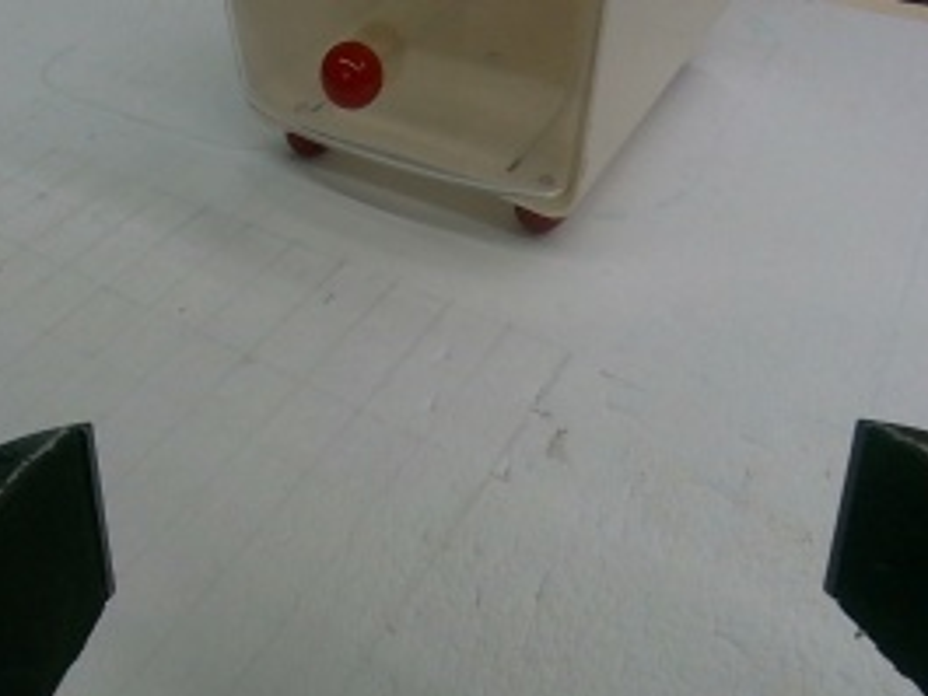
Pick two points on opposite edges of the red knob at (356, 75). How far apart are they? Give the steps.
Actual size ≈ 1.7 cm
Opposite edges: (320, 75), (383, 75)
Size in pixels = 383 - 320 = 63 px
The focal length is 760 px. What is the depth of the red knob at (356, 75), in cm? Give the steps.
Depth = focal length × actual size / size in pixels = 760 × 1.7 / 63 = 20.5 cm
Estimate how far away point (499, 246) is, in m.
0.242
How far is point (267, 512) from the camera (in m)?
0.182
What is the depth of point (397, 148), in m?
0.234
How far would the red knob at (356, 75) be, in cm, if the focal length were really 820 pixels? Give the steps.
Depth = focal length × actual size / size in pixels = 820 × 1.7 / 63 = 22.1 cm
